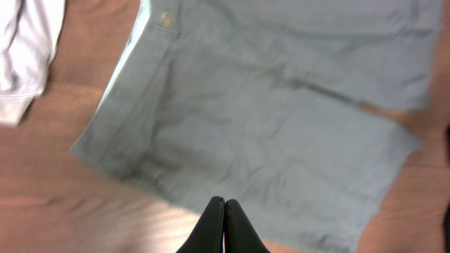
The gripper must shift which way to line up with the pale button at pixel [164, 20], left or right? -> left
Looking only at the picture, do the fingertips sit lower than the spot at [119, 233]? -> no
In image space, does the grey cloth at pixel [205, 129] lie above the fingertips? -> yes
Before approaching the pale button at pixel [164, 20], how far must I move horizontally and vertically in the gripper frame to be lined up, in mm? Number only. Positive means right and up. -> (-88, 67)
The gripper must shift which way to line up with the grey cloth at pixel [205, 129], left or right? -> left
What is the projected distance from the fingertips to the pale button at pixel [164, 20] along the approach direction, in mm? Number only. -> 290
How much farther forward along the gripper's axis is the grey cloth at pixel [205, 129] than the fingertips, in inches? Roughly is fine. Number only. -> 10
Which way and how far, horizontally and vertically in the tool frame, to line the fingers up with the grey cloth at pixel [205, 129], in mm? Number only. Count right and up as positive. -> (-31, -87)
